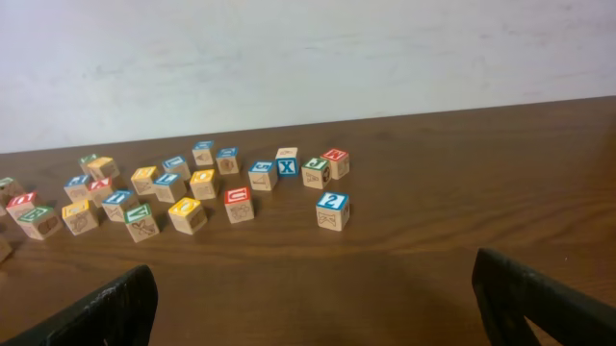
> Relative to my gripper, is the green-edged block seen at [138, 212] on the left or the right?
Left, I think.
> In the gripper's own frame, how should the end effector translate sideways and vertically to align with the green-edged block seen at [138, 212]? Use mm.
You'd move 202 millimetres left and 129 millimetres down.
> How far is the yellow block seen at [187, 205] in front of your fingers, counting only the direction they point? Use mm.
Still 253 millimetres.
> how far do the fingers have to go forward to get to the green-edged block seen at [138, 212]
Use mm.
246 millimetres.
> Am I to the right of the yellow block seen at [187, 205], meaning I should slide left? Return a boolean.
true
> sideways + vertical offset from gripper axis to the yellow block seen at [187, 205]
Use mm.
It's 144 millimetres left and 122 millimetres down.
